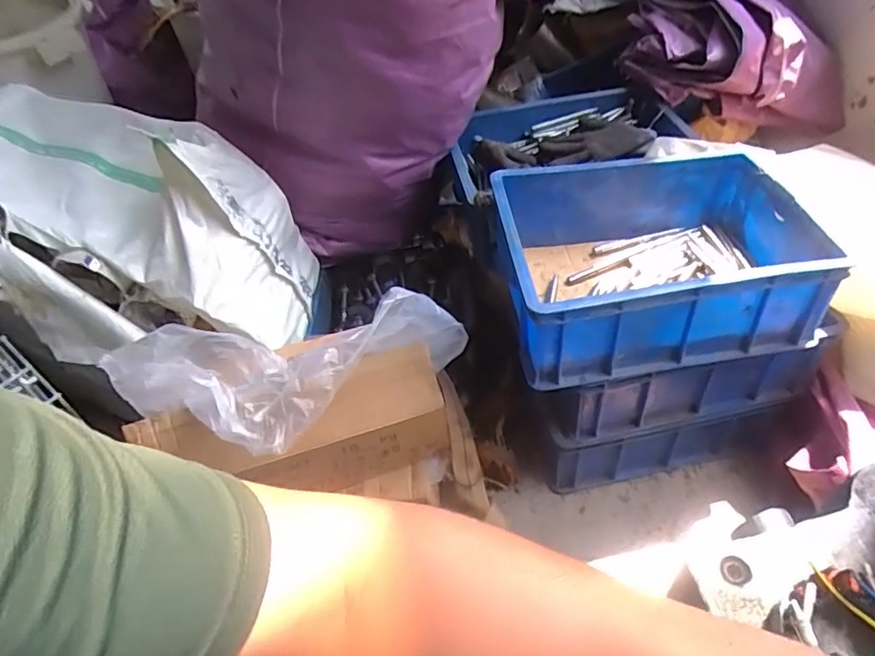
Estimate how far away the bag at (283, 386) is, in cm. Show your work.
Edges: (116, 393), (466, 335)
Physical span ≈ 41.7 cm
Span in the image = √((466 − 116)² + (393 − 335)²) = 355 px
Focal length ≈ 580 px
Distance = focal length × physical span / span in the image = 580 × 41.7 / 355 = 68.1 cm
